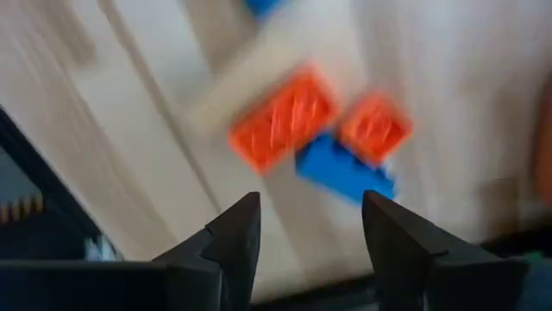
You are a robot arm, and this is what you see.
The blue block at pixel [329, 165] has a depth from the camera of 6.9 inches.
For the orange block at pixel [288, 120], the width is 1.4 inches.
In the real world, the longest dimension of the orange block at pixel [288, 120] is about 2.7 inches.
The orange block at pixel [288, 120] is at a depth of 6.7 inches.
